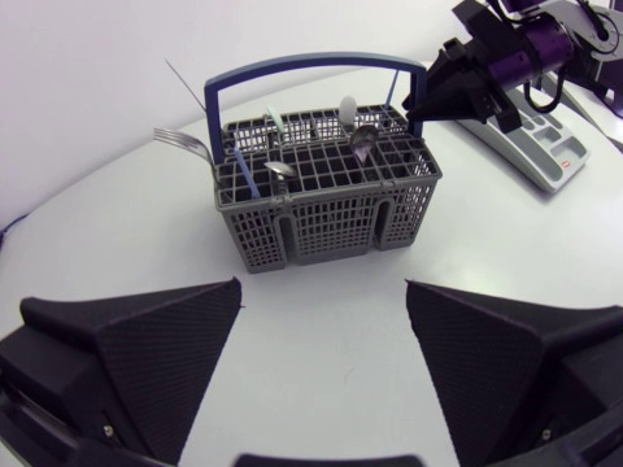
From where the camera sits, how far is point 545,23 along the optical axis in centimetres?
15.5

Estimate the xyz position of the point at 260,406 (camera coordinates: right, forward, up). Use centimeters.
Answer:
(-5.2, 25.3, -17.2)

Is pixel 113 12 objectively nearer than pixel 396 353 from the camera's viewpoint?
No

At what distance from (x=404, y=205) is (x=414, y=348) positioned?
153 mm

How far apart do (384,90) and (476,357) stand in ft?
2.255

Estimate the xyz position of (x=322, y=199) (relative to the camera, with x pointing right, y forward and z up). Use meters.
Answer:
(0.010, 0.263, 0.031)

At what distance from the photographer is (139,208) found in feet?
1.383

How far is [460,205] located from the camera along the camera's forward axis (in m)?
0.398

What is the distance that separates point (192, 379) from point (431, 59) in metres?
1.110

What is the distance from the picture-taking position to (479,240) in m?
0.358

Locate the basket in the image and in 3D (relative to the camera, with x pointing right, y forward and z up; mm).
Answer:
(329, 195), at (15, 259, 34)

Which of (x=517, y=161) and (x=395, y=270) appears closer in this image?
(x=395, y=270)

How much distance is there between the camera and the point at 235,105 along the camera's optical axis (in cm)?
61.4

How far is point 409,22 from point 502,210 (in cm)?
67.1

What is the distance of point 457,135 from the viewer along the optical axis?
0.507 meters

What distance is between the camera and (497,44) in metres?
0.181

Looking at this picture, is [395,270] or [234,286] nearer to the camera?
[234,286]

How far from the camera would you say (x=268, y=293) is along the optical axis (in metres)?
0.330
